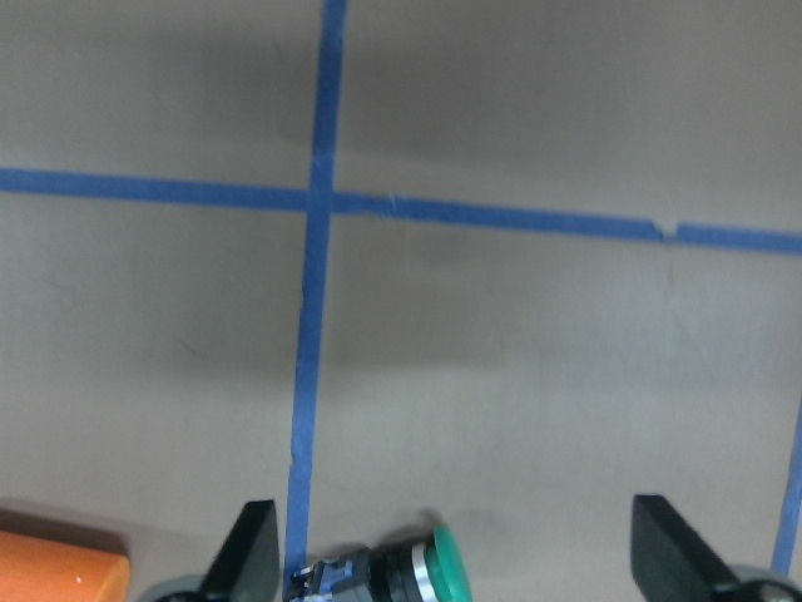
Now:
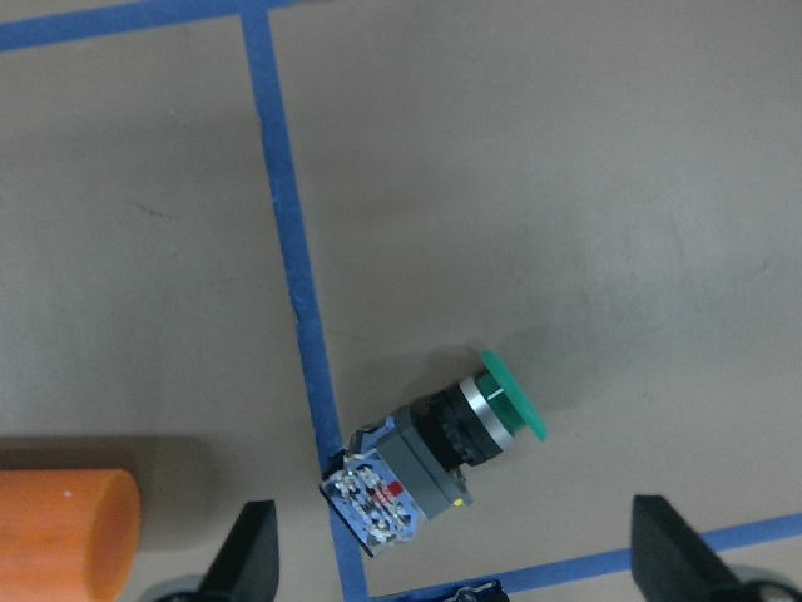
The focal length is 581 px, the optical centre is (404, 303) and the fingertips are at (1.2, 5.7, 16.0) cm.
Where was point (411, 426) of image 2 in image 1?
[364, 582]
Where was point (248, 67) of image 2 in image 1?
[304, 254]
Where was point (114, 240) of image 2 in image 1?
[156, 368]
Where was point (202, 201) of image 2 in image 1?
[238, 352]
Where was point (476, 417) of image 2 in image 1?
[417, 585]
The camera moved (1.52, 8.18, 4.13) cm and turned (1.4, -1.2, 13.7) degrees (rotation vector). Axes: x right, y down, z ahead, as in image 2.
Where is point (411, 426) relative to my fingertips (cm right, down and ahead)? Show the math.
In image 1: (364, 582)
Lens distortion: small
With the camera's turn undone = (364, 582) rotated by (-1.4, 1.2, -13.7) degrees = (445, 600)
Disparity in y = 600 − 426 = 174 px
Pixels from centre = 600 − 303 = 297 px
Depth = (focal length × move down − pixels from centre × move ahead) / disparity = (581 × 8.18 − 297 × 4.13) / 174 = (4752.58 − 1226.61) / 174 = 3525.97 / 174 = 20.3 cm
Right of the camera = (x − centre x) × depth / focal length = (411 − 404) × 20.3 / 581 = 0.2 cm
Down from the camera = (y − centre y) × depth / focal length = (426 − 303) × 20.3 / 581 = 4.3 cm
Offset = (right, down, depth) − fingertips = (0.2, 4.3, 20.3) − (1.2, 5.7, 16.0) = (-1.0, -1.4, 4.3) cm
Would the fingertips close on that exact spot? no
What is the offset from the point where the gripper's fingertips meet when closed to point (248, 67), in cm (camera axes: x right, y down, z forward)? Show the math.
In image 1: (304, 254)
Lens distortion: small
With the camera's turn undone = (304, 254) rotated by (-1.4, 1.2, -13.7) degrees = (309, 292)
Disparity in y = 292 − 67 = 225 px
Pixels from centre = 292 − 303 = -11 px
Depth = (focal length × move down − pixels from centre × move ahead) / disparity = (581 × 8.18 − (-11) × 4.13) / 225 = (4752.58 − (-45.43)) / 225 = 4798.01 / 225 = 21.3 cm
Right of the camera = (x − centre x) × depth / focal length = (248 − 404) × 21.3 / 581 = -5.7 cm
Down from the camera = (y − centre y) × depth / focal length = (67 − 303) × 21.3 / 581 = -8.7 cm
Offset = (right, down, depth) − fingertips = (-5.7, -8.7, 21.3) − (1.2, 5.7, 16.0) = (-6.9, -14.4, 5.3) cm
Would the fingertips close on that exact spot? no
